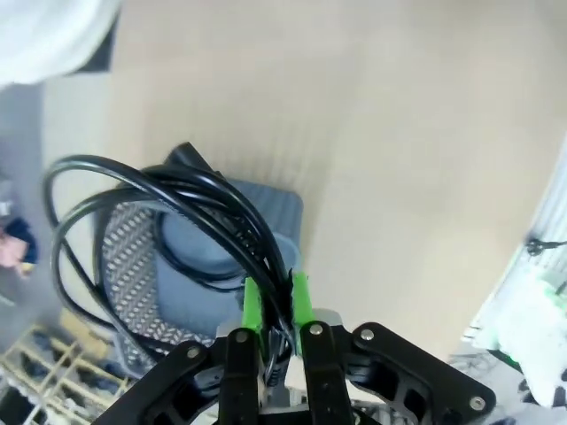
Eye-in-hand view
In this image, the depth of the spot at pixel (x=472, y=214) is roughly 35.7 cm.
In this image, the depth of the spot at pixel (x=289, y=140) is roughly 35.8 cm.
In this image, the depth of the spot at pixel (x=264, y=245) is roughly 13.8 cm.
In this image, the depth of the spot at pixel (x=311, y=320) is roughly 11.6 cm.
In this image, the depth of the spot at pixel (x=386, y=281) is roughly 41.6 cm.
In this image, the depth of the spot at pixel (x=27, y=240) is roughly 171.8 cm.
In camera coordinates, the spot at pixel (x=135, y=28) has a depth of 32.1 cm.
